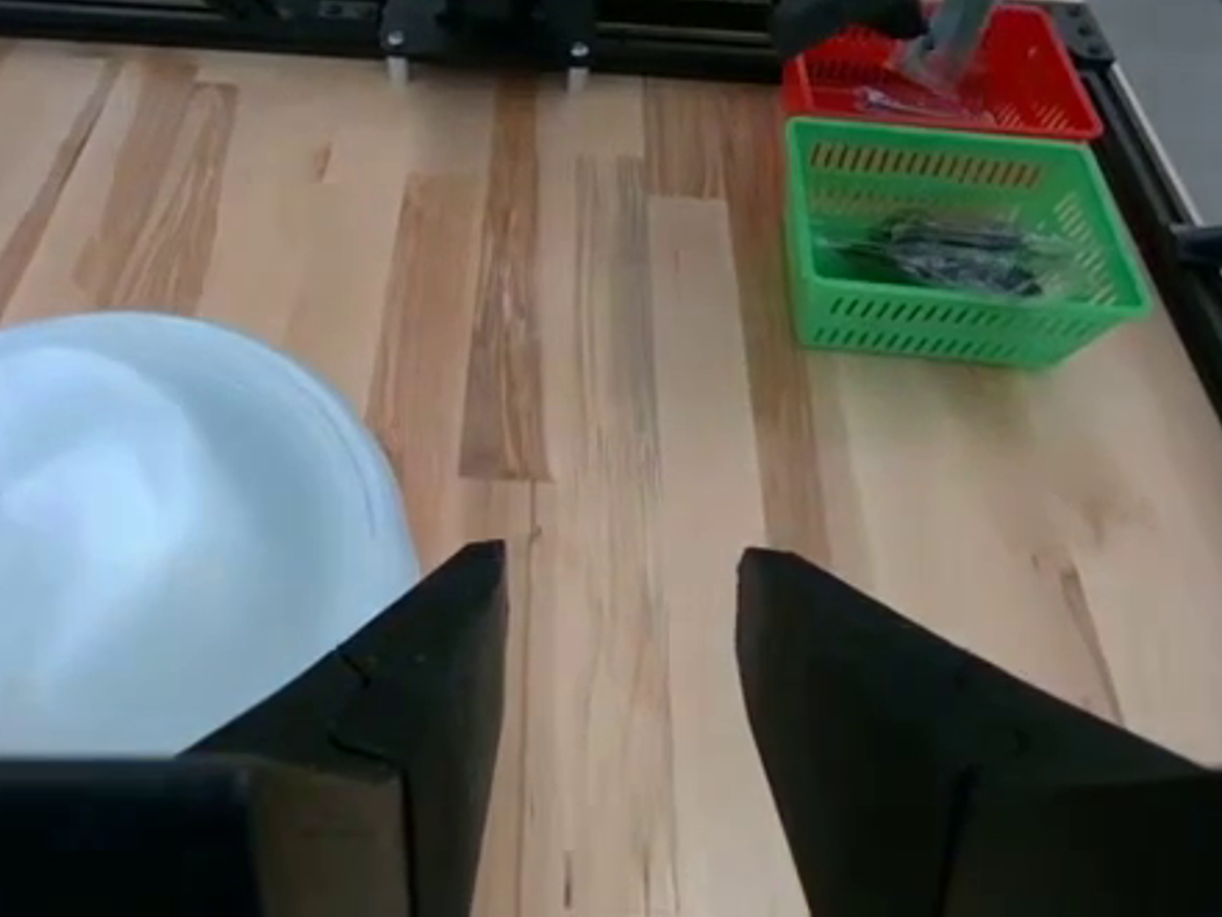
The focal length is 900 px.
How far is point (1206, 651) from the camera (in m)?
0.361
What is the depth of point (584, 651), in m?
0.348
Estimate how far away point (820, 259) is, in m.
0.418
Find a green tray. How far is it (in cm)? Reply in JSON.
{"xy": [873, 170], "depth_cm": 46.4}
